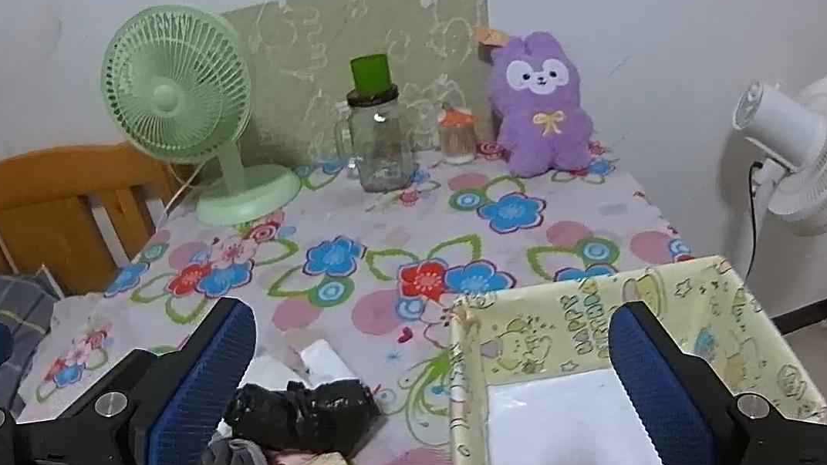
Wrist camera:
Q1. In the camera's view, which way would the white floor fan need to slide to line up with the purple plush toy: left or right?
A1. left

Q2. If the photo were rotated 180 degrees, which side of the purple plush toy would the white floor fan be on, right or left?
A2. left

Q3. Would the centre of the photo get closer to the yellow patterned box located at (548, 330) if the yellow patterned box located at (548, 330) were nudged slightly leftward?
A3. yes

